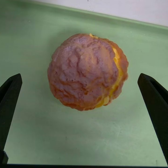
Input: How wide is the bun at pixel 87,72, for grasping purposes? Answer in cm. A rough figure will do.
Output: 7 cm
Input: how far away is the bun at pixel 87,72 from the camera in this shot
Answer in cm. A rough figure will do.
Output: 12 cm
